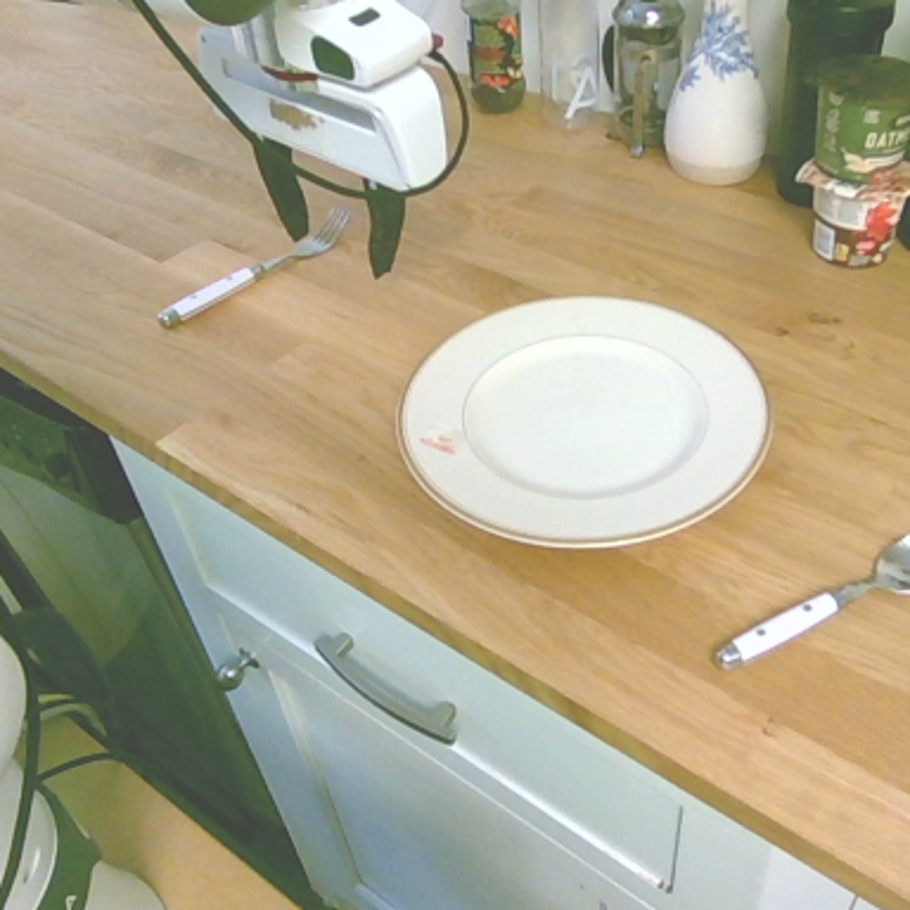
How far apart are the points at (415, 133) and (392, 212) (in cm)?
9.2
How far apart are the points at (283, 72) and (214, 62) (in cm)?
8.7
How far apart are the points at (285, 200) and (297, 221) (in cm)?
2.3
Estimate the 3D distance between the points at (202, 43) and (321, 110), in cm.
10.8
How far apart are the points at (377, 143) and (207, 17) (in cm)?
14.7
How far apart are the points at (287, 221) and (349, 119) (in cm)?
15.2
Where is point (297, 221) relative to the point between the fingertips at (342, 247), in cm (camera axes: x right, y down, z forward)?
-3.6, -2.1, 0.3
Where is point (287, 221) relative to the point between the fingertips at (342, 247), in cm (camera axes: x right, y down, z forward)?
-4.3, -2.1, 0.0
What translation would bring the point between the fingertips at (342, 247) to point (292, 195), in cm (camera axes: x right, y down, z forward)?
-3.5, -3.9, -1.3
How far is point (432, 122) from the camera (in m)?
0.615
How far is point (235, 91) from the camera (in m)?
0.666
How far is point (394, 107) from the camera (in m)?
0.586
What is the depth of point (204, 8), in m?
0.477
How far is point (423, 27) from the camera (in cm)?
59.7
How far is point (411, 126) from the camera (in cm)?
59.9
